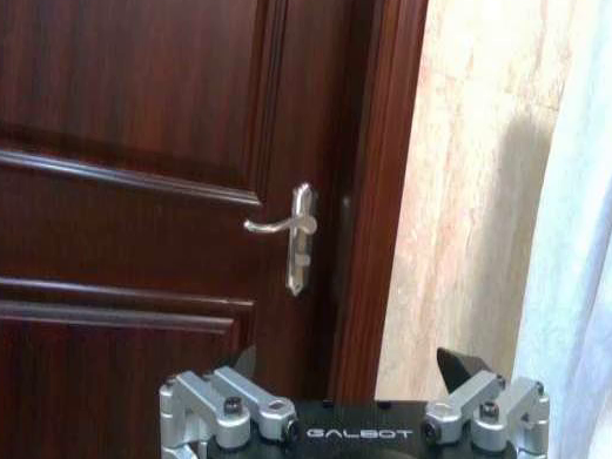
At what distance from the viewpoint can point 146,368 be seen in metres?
0.622

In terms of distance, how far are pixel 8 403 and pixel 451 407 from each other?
26.92 inches

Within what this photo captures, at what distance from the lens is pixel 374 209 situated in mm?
564

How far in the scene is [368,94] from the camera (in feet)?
1.860

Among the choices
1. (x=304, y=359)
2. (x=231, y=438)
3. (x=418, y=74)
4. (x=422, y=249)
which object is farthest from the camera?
(x=304, y=359)

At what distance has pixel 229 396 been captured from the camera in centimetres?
13.8

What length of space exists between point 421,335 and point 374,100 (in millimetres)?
299

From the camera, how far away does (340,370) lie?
58.4 cm

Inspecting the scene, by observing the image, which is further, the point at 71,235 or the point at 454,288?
the point at 454,288

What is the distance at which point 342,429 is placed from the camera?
0.129 meters

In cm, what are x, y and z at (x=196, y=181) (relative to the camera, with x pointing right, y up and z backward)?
(-17.1, 5.7, -61.0)

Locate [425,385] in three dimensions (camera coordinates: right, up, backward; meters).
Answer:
(0.206, -0.200, -0.637)

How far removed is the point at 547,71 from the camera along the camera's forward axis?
0.632 m

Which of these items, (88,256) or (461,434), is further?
(88,256)

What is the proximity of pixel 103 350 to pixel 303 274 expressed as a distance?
1.058ft

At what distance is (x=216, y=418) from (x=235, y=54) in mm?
542

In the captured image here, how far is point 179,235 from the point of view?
611mm

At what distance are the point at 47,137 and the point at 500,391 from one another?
0.621m

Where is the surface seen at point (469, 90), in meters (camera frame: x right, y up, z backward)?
(0.265, 0.169, -0.599)

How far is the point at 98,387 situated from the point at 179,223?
23.0 cm

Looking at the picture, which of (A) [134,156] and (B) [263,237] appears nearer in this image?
(A) [134,156]

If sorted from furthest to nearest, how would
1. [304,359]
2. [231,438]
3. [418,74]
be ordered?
1. [304,359]
2. [418,74]
3. [231,438]

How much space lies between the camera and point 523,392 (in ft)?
0.435
